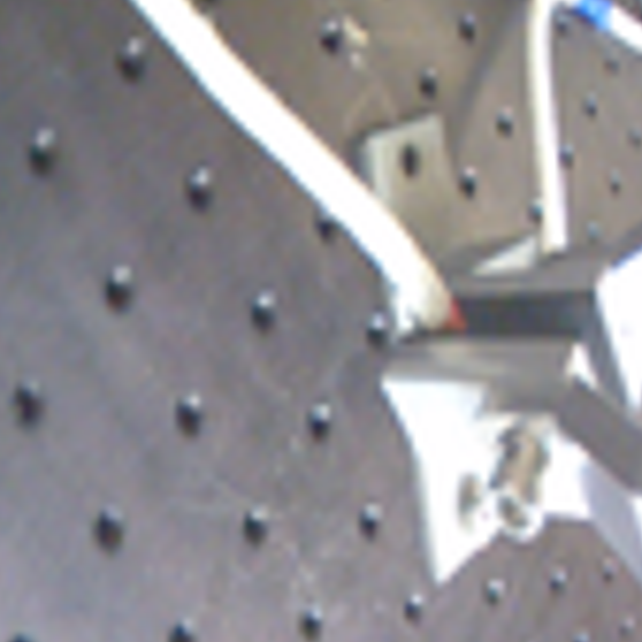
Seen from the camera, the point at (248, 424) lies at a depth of 16.6 centimeters.
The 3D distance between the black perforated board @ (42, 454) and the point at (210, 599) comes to 4.2 centimeters.
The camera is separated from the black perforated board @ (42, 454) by 13.6 centimeters.
